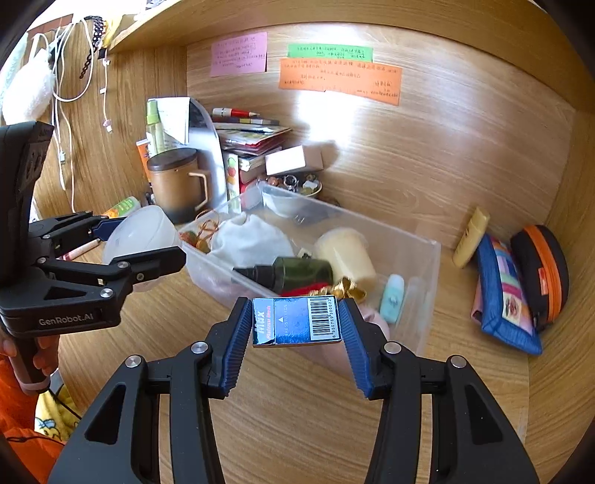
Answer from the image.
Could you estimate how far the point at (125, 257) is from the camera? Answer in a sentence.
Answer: Measured from the camera, the point at (125, 257) is 0.112 m away.
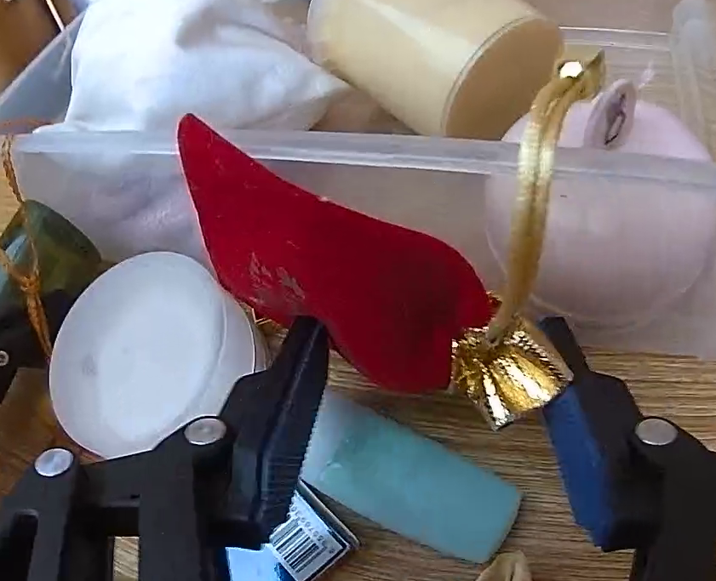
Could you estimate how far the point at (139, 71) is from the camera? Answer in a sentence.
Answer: Measured from the camera, the point at (139, 71) is 0.137 m away.
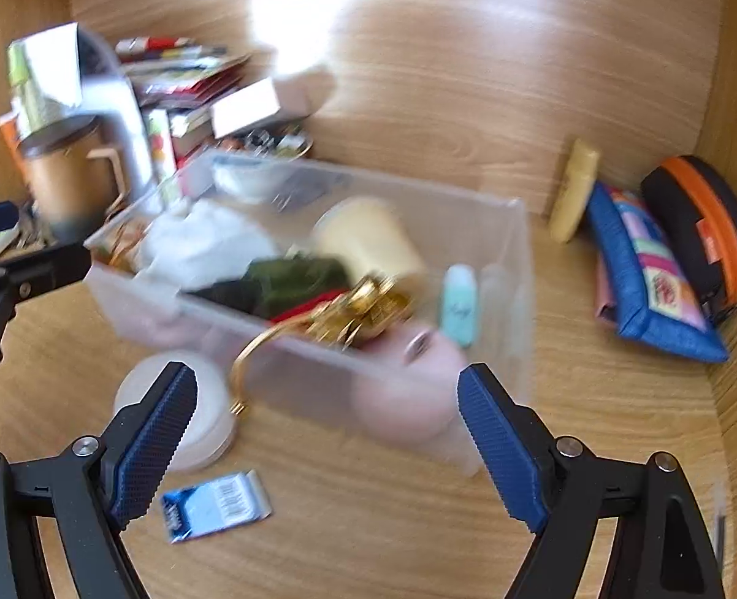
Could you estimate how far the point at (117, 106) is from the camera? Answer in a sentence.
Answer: Measured from the camera, the point at (117, 106) is 0.260 m away.
